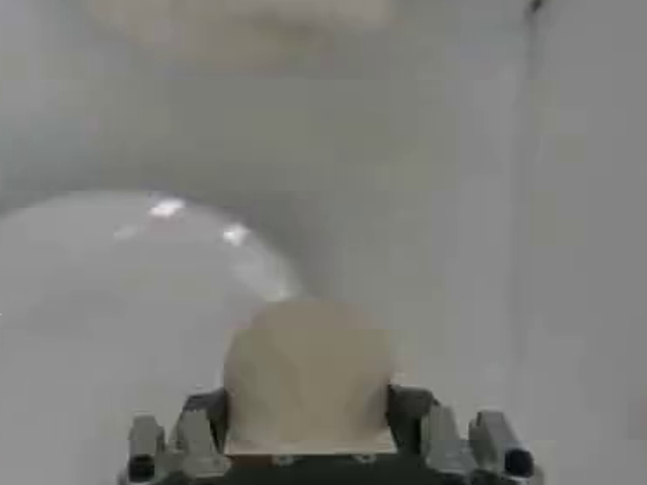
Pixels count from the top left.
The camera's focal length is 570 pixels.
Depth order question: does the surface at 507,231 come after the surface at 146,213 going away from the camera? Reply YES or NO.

YES

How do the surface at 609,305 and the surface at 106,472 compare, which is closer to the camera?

surface at 106,472

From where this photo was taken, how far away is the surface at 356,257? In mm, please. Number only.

462

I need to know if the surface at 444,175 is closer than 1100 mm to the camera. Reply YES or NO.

YES

